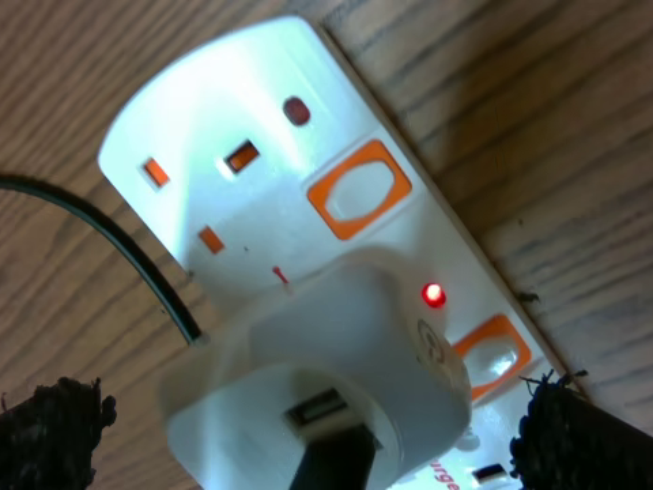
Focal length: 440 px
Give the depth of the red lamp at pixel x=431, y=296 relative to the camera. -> 4.3 inches
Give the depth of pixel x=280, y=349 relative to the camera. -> 3.3 inches
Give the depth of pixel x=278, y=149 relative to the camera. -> 4.0 inches
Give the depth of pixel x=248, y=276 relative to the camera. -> 4.6 inches
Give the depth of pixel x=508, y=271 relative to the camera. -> 5.0 inches
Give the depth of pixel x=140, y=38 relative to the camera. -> 4.9 inches
